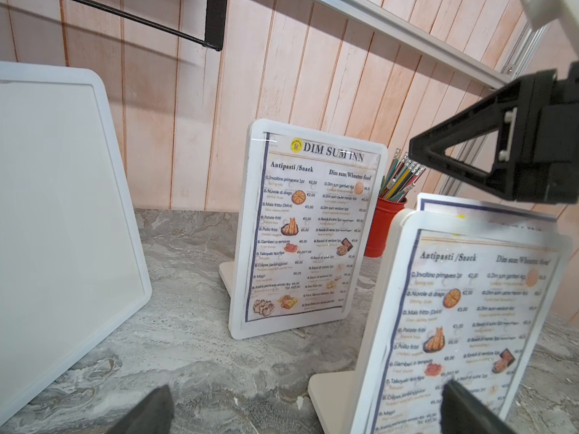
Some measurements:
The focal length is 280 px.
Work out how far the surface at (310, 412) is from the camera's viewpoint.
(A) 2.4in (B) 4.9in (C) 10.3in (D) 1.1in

(C) 10.3in

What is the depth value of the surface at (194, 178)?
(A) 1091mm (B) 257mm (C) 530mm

(C) 530mm

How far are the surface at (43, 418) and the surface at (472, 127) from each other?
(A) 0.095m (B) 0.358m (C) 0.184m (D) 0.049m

(B) 0.358m

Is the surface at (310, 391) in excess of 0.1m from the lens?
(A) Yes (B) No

(A) Yes

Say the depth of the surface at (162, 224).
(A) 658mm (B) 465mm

(B) 465mm

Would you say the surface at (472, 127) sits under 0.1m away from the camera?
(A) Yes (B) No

(B) No

